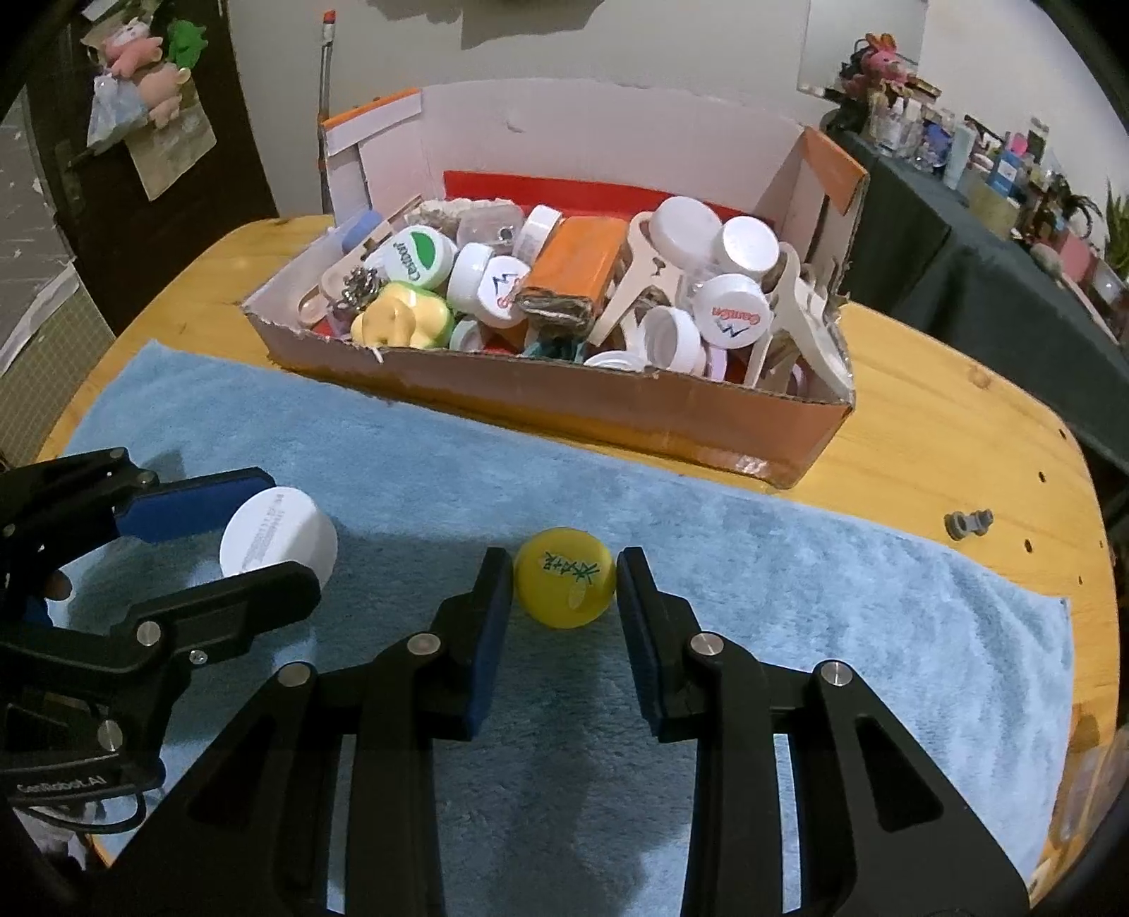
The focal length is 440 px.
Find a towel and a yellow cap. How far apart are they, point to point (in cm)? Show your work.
Towel: pixel (847, 600), depth ≈ 13.2 cm
Yellow cap: pixel (565, 577), depth ≈ 11.5 cm
Difference across the image ≈ 10.9 cm
Depth difference = 13.2 − 11.5 = 1.7 cm
Total distance = √(difference across the image² + depth difference²) = √(10.9² + 1.7²) = 11.0 cm
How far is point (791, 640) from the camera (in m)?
0.126
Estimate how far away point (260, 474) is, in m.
0.118
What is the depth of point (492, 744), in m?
0.110
